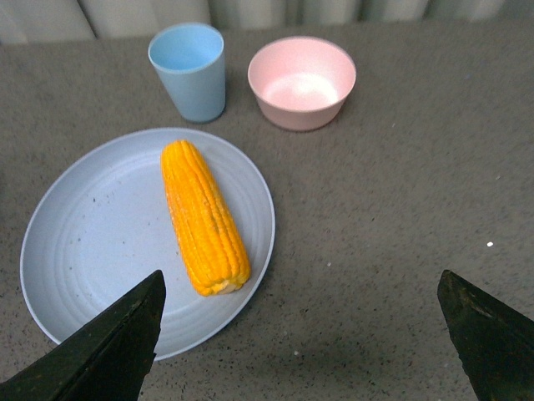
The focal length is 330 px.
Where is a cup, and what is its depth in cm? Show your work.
Location: (186, 52)
Endpoints: (184, 24), (190, 120)
Apparent size = √((190 - 184)² + (120 - 24)²) = 96 px
True size ≈ 10.2 cm
Depth = focal length · true size / apparent size = 330 · 10.2 / 96 = 35.1 cm
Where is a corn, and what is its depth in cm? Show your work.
Location: (212, 248)
Endpoints: (173, 226), (228, 208)
Apparent size = √((228 - 173)² + (226 - 208)²) = 58 px
True size ≈ 4.9 cm
Depth = focal length · true size / apparent size = 330 · 4.9 / 58 = 27.9 cm
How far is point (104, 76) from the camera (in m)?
0.44
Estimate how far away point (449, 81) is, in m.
0.42
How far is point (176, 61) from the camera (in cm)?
36.8
